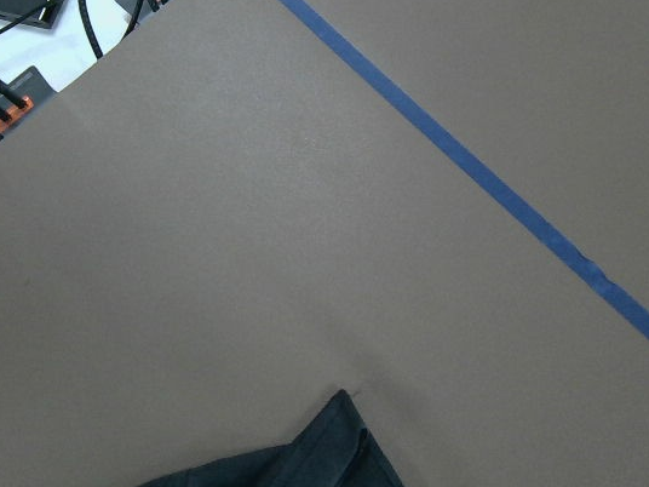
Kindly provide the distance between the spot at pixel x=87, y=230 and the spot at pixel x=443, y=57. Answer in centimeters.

approx 22.0 centimeters

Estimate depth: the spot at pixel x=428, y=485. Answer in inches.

10.3 inches from the camera.

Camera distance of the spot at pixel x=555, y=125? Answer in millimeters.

Roughly 296 millimeters.

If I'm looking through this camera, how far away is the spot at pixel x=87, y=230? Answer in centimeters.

Maybe 30.6 centimeters.

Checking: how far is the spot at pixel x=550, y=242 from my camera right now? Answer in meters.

Close to 0.282 meters.

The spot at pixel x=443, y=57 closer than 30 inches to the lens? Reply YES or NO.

YES

